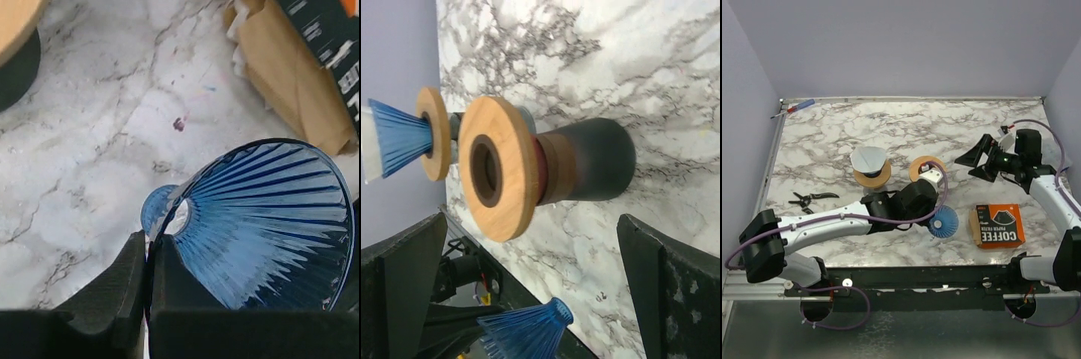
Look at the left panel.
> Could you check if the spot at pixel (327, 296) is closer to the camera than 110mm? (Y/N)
N
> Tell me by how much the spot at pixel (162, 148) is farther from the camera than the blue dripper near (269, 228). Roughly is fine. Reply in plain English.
Something like 107mm.
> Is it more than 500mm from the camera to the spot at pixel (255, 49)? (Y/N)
N
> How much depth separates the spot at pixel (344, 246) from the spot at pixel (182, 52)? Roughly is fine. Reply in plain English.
I'd say 124mm.
